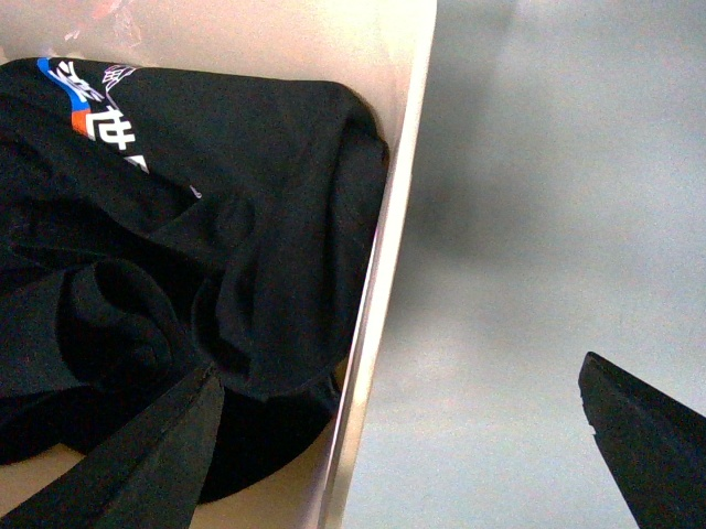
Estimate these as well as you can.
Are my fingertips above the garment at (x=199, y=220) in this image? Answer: No
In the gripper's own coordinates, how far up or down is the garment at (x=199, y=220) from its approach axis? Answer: Down 3.8 cm
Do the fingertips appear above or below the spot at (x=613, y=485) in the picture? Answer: Above
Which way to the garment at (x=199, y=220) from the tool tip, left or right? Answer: Left
